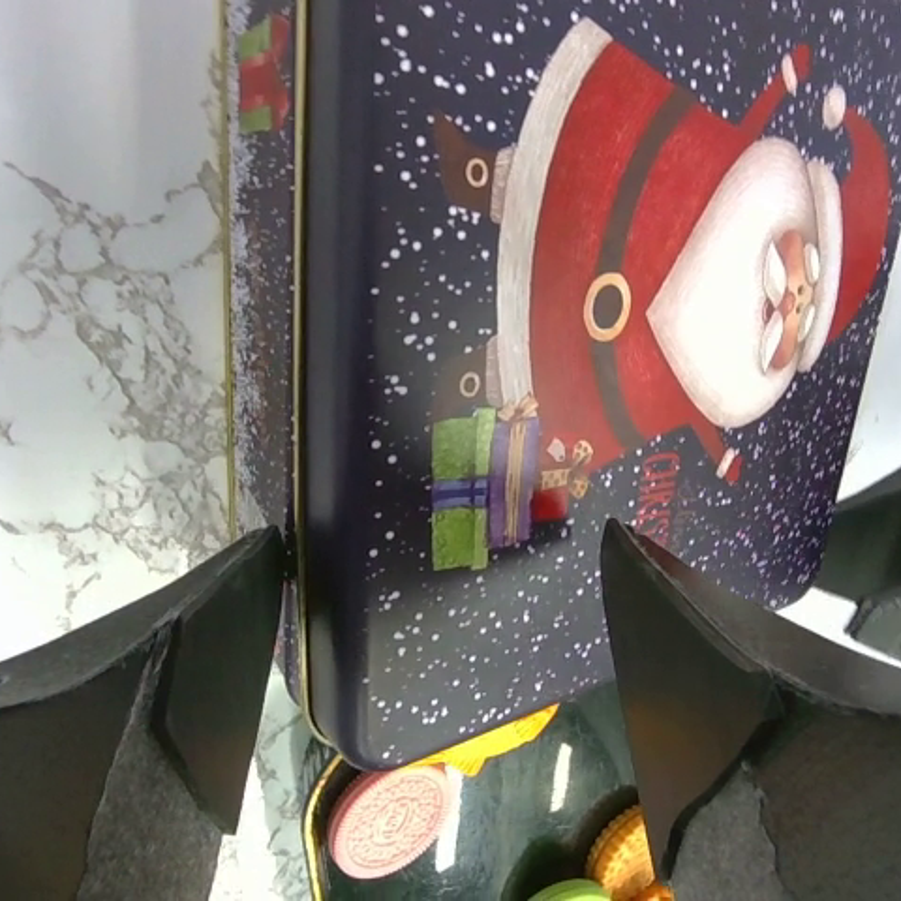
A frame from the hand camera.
Query: If I flick the Santa tin at pixel (x=686, y=261) sideways toward whichever left-or-right border of the image is farthest, does it go right or left?
Result: Left
Query: Is the gripper's left side, from the camera's view, the side facing the orange cookie at pixel (x=618, y=862)?
Result: No
Query: Someone sees this photo directly on a screen. Which half, right or left, should they look at to find the part of the Santa tin at pixel (x=686, y=261)?
Result: Right
